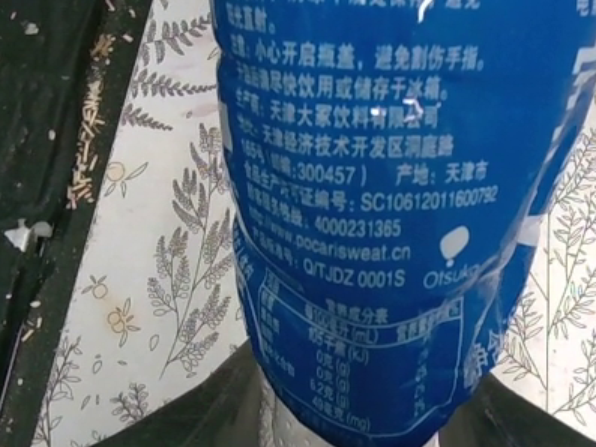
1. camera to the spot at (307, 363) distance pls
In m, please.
0.077 meters.
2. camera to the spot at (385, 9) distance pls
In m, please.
0.060 meters.
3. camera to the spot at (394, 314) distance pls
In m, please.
0.072 meters.
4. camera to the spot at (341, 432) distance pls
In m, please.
0.078 meters.
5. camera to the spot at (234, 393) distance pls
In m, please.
0.104 meters.
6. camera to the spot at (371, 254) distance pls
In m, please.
0.068 meters.
